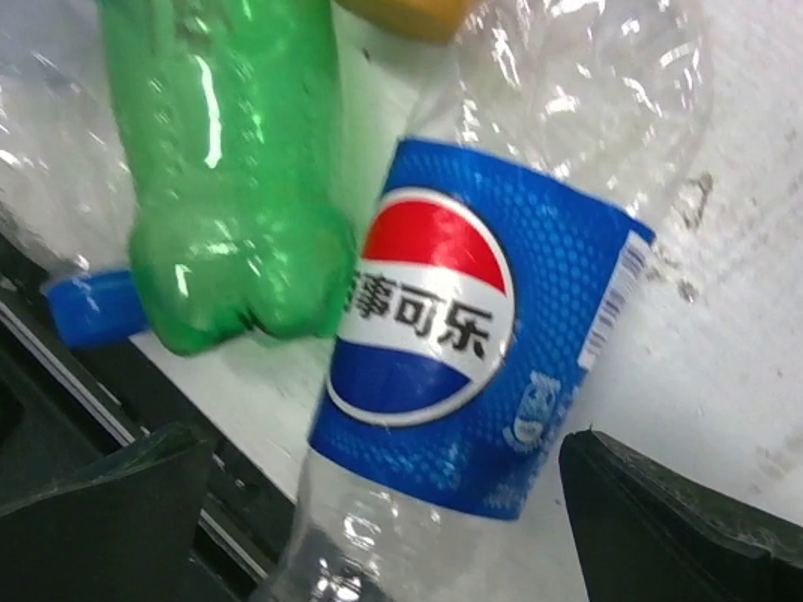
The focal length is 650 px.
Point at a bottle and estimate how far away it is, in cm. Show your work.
Position in the image: (560, 116)
Opposite edges: (351, 302), (572, 399)
Size in pixels = √((572 - 351)² + (399 - 302)²) = 241 px
Actual size ≈ 5.6 cm
Depth = focal length · actual size / size in pixels = 650 · 5.6 / 241 = 15.1 cm
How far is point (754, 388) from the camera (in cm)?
17.3
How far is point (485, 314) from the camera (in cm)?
14.1
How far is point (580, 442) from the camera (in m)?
0.139
